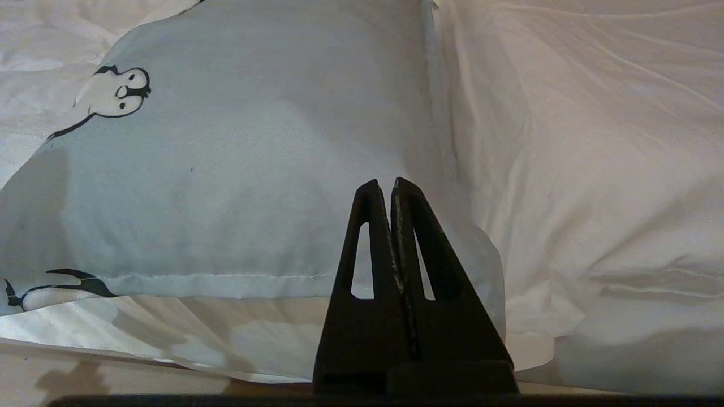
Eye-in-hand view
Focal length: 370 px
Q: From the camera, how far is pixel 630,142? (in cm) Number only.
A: 25.9
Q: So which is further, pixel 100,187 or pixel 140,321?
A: pixel 140,321
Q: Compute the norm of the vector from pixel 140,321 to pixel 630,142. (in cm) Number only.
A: 47.5
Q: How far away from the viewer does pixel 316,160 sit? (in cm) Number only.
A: 18.6
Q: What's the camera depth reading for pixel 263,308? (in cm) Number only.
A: 33.1
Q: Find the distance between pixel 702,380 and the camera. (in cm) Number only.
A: 24.3
